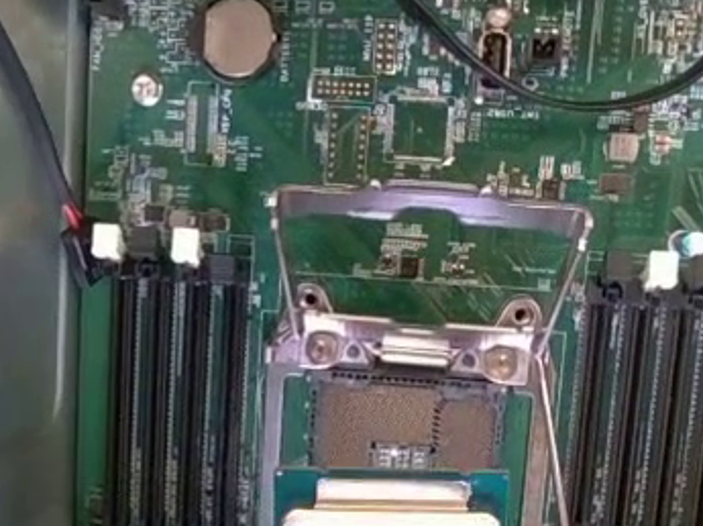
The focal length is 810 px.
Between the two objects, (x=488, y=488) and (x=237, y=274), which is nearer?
(x=488, y=488)

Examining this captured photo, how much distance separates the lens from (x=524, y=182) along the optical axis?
0.212m

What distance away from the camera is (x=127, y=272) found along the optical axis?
21.1cm

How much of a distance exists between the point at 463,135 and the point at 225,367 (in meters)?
0.088

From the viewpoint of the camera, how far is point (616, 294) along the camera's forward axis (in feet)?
0.645

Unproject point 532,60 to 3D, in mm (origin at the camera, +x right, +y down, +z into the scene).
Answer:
(44, -49, 201)

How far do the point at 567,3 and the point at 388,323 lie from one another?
0.305 ft

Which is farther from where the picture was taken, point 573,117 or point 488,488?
point 573,117

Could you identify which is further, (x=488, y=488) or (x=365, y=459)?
(x=365, y=459)

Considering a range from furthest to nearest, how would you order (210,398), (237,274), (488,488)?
(210,398) → (237,274) → (488,488)

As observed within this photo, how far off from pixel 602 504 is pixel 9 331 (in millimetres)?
158

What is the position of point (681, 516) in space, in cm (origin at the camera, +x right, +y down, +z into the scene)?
(8.8, 6.7, 20.9)

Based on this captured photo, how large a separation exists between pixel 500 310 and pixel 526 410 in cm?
2.7

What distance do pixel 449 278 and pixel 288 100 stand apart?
0.063 metres

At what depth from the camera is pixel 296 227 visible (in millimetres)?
217

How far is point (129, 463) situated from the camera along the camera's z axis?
220mm

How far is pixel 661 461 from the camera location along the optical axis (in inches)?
8.22

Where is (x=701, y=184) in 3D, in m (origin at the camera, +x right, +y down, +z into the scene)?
(0.089, -0.020, 0.209)

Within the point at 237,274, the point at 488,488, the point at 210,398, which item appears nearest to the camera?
the point at 488,488

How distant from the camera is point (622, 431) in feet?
0.688

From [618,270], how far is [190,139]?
115 millimetres

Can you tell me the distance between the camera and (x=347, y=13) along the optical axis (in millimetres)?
215

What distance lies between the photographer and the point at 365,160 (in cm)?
21.6
